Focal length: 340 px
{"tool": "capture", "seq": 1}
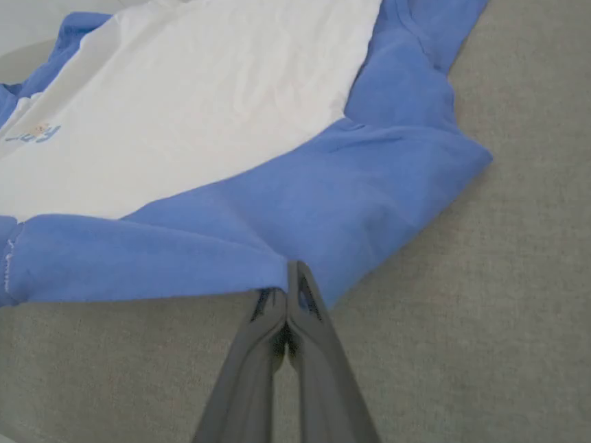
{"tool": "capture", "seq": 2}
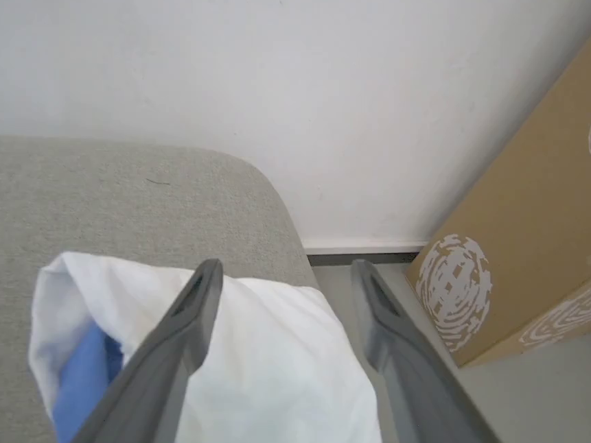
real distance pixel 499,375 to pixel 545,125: 0.49 m
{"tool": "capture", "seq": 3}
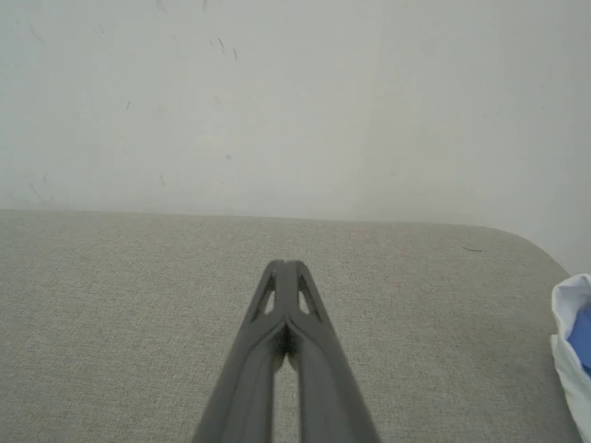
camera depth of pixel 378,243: 0.40 m
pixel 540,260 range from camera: 0.38 m
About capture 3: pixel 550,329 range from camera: 0.28 m
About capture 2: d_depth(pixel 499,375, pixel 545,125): 0.17 m
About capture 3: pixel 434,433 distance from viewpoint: 0.21 m
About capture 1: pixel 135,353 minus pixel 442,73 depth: -0.04 m
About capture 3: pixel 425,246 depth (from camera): 0.39 m
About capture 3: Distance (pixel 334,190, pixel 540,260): 0.30 m
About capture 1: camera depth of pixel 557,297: 0.16 m
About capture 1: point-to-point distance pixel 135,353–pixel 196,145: 0.15 m
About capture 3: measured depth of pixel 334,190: 0.57 m
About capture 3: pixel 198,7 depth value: 0.45 m
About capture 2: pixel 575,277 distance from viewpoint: 0.48 m
